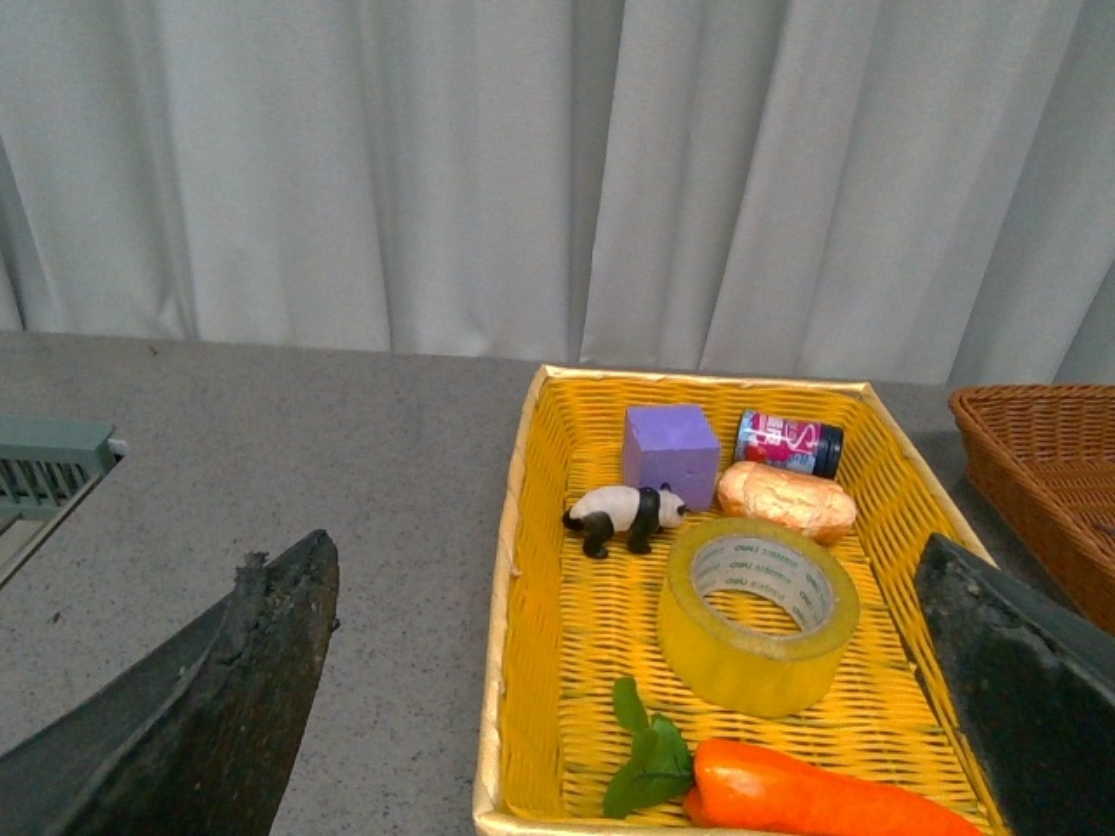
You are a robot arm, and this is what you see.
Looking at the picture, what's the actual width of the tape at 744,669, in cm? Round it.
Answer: 10 cm
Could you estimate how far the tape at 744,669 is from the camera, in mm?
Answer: 369 mm
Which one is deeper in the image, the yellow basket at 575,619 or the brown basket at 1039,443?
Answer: The brown basket
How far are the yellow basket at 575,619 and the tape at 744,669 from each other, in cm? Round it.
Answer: 11 cm
